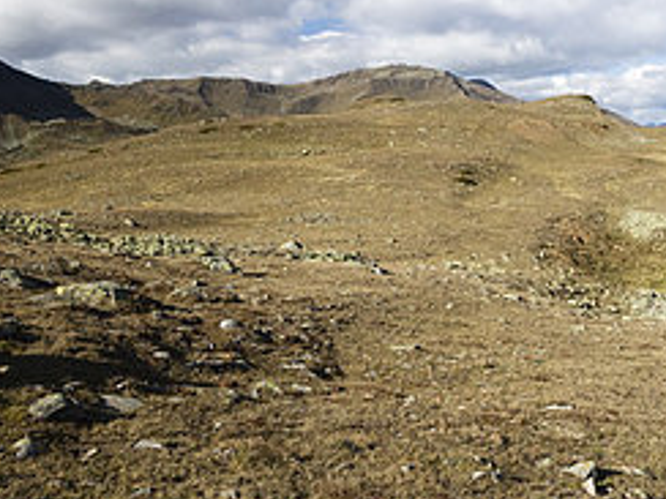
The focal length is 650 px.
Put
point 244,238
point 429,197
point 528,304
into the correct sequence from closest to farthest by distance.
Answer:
point 528,304 < point 244,238 < point 429,197

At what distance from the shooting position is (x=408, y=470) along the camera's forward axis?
11.0 metres

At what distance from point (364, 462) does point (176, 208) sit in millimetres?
42647

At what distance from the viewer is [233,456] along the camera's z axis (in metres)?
11.5

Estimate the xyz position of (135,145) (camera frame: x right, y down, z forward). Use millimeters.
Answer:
(-19674, -11598, 78076)

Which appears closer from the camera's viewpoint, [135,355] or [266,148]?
[135,355]

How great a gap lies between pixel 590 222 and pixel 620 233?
2.40 metres

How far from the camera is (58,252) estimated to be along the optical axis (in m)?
27.5

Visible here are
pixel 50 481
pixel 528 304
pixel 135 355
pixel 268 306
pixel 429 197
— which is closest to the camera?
pixel 50 481

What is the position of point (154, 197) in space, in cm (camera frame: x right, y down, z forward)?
(-1281, -436, 5671)

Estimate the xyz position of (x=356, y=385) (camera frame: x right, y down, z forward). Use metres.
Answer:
(0.76, 3.10, 15.71)

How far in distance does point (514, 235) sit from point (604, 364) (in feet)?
70.6

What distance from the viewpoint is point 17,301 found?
61.6 feet

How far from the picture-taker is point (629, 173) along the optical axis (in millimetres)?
59823

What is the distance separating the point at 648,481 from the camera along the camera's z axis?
10484mm

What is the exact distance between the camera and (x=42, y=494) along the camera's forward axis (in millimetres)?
10257

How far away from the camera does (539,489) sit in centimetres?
1036

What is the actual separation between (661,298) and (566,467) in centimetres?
2203

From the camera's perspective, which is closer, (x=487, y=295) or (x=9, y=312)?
(x=9, y=312)

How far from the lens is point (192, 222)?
47.1 m

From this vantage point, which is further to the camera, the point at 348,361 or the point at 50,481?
the point at 348,361

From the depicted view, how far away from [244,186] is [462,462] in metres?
49.1

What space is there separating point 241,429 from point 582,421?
6.74 m
